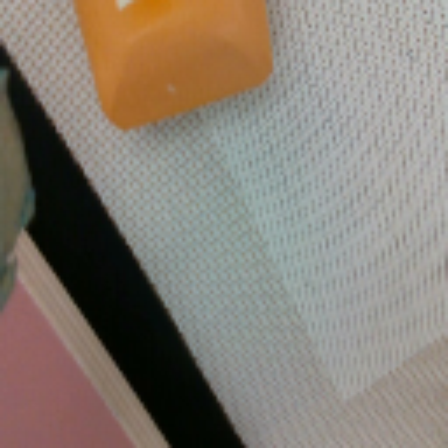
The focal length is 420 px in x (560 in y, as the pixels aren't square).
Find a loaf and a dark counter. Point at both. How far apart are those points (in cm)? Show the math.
Loaf: at (173, 54), depth ≈ 11.5 cm
Dark counter: at (106, 281), depth ≈ 15.4 cm
Gap in the image plane ≈ 5.7 cm
Depth gap = 15.4 − 11.5 = 3.9 cm
Distance = √(gap in the image plane² + depth gap²) = √(5.7² + 3.9²) = 6.9 cm
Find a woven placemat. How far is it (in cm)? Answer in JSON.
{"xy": [334, 229], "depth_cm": 14.9}
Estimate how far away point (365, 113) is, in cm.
13.8
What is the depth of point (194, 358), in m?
0.163
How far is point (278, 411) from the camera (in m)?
0.170
